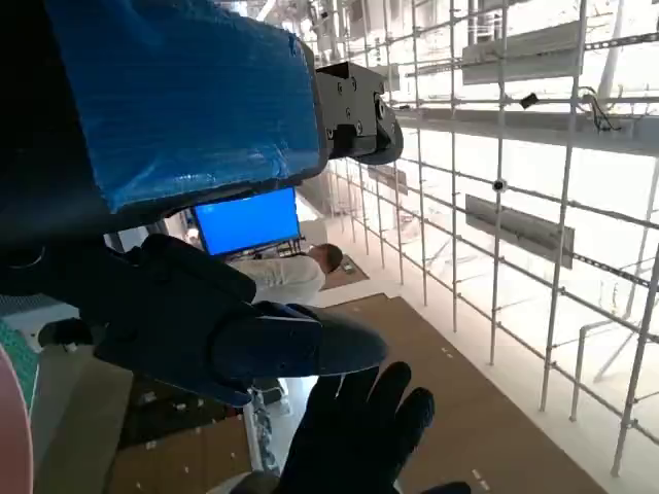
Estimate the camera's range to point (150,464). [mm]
2235
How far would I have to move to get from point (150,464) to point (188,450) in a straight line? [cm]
20.8
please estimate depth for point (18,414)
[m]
0.285
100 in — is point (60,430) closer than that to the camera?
yes
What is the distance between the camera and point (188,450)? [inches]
90.6
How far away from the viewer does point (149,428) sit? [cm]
248.6
